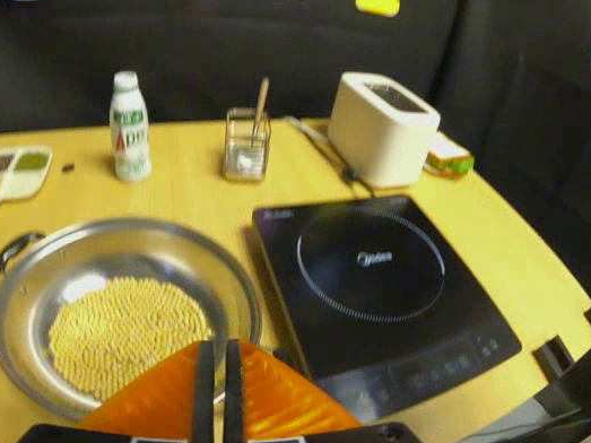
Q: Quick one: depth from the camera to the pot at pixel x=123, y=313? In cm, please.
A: 36.3
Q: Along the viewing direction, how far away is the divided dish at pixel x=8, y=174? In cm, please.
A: 49.6
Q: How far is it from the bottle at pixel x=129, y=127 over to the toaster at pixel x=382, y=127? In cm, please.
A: 41.4
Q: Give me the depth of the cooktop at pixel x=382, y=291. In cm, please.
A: 40.5
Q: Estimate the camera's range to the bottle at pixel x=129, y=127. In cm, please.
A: 50.1
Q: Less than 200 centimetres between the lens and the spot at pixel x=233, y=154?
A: yep
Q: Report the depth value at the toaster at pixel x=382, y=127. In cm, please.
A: 57.7
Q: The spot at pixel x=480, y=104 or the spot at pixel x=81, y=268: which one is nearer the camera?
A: spot at pixel x=81, y=268
